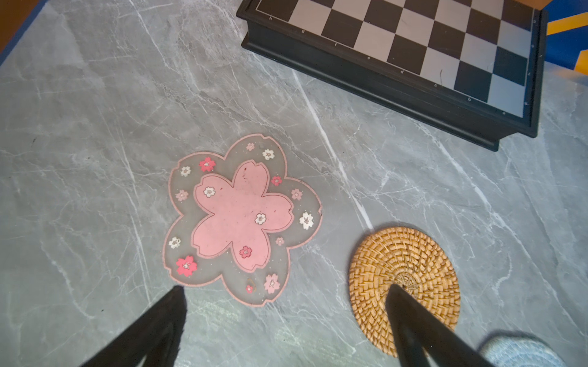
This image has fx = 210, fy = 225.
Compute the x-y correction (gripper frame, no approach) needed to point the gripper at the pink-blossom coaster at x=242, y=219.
left 0.041 m / down 0.035 m
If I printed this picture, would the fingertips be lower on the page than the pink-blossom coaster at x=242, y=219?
yes
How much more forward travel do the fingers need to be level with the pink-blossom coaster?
0.104 m
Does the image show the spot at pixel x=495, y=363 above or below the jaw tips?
below
